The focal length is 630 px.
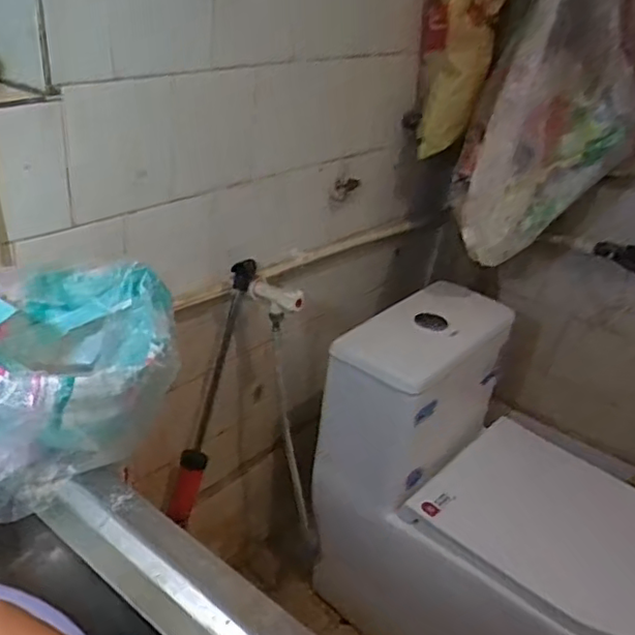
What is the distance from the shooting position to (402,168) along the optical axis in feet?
4.632

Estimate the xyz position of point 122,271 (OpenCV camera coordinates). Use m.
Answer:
(-0.183, -0.041, 0.589)

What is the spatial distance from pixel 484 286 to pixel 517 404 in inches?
26.60

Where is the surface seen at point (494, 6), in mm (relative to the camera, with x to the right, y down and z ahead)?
(302, -531, 1223)

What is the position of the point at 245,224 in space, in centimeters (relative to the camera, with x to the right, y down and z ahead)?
(-11.9, -14.4, 104.5)

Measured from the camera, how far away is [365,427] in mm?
1047

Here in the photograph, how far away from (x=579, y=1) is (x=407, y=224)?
1.605ft

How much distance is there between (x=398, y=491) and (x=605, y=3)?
0.827 meters

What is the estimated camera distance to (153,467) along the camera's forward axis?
106.8cm

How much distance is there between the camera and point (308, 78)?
1022 millimetres

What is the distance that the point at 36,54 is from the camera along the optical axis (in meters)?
0.658

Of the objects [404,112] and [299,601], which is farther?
[299,601]

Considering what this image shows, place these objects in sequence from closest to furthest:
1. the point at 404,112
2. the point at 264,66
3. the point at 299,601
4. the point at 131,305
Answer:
the point at 131,305 < the point at 264,66 < the point at 404,112 < the point at 299,601

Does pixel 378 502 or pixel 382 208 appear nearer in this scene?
pixel 378 502

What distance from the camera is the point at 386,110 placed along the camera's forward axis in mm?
1219

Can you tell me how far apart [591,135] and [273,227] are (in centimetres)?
53.7

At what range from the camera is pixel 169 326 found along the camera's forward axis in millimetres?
594

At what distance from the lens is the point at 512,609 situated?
100.2 cm

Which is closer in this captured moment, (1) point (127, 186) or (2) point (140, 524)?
(2) point (140, 524)

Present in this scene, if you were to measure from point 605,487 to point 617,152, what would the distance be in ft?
2.001

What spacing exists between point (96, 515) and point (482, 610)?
2.633 ft

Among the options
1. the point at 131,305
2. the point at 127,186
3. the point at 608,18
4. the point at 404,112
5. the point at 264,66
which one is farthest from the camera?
the point at 404,112

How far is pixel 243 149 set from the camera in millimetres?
967
